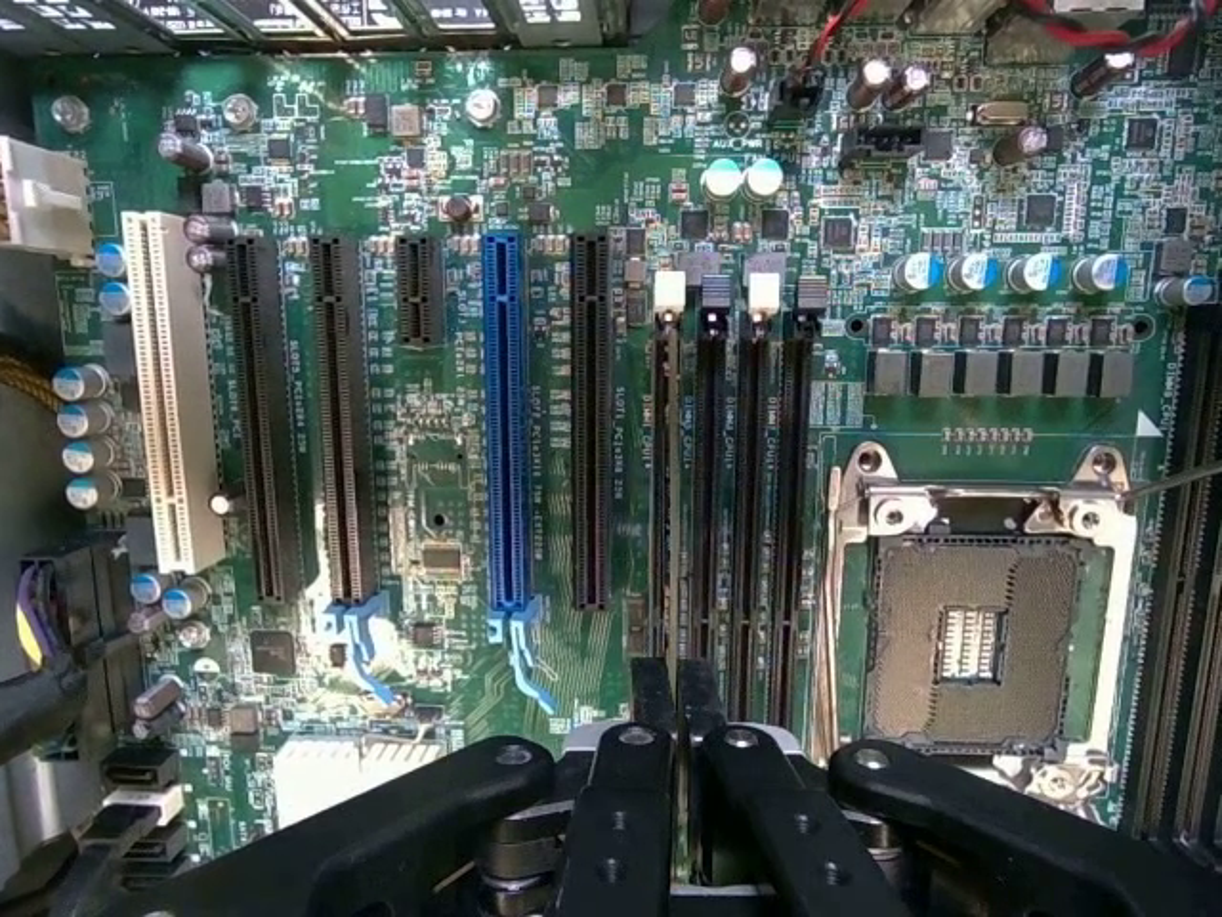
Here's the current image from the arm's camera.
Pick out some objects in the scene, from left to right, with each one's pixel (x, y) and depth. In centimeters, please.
green motherboard: [552, 371], 18.3 cm
red cable: [1075, 39], 15.4 cm

